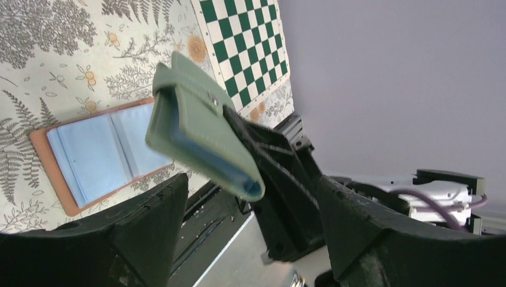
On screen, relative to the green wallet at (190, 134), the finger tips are lower.
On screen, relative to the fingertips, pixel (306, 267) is lower.
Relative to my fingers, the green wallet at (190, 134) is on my left.
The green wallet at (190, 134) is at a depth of 12.1 cm.
